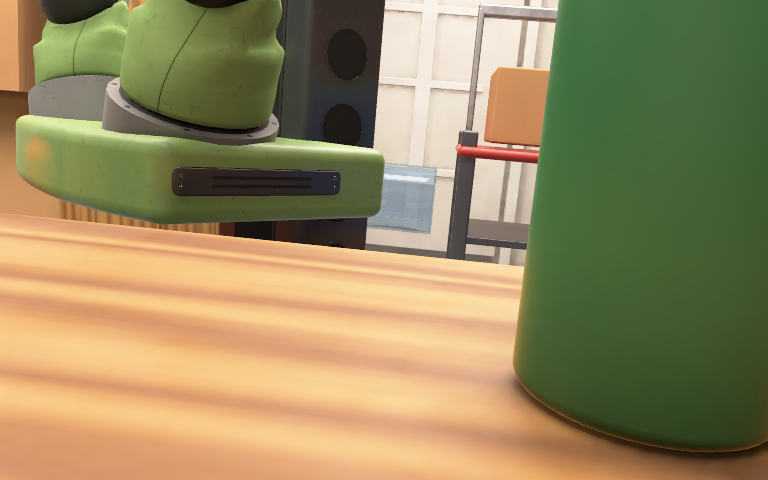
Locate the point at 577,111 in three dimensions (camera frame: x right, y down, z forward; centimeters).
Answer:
(4.3, -2.9, 14.0)

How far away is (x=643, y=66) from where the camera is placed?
0.127 metres

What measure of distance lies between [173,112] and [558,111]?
0.494 m

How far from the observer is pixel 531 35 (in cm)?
381.9

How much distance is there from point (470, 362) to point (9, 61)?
3010mm

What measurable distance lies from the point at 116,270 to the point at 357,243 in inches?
25.75

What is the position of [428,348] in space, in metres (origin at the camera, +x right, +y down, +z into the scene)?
(0.014, 0.033, 0.190)

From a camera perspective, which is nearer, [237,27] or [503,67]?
[237,27]

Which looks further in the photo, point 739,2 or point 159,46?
point 159,46

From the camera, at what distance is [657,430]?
0.440 ft

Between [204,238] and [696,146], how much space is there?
255 millimetres

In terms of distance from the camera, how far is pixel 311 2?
30.71 inches

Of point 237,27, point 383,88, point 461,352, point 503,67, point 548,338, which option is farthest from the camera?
point 383,88

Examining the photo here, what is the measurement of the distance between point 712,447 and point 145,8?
0.604m

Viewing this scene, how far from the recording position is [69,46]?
859 millimetres

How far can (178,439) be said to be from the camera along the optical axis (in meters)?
0.125

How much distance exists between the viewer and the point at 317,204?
66.5 cm

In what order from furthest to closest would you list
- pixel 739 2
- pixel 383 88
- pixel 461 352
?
pixel 383 88 > pixel 461 352 > pixel 739 2

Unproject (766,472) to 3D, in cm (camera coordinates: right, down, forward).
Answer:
(8.1, 4.9, 13.2)

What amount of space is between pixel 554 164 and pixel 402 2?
4.013 m

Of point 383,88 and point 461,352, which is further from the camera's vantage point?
point 383,88

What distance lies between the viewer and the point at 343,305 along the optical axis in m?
0.227

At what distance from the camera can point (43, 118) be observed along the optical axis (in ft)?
2.523
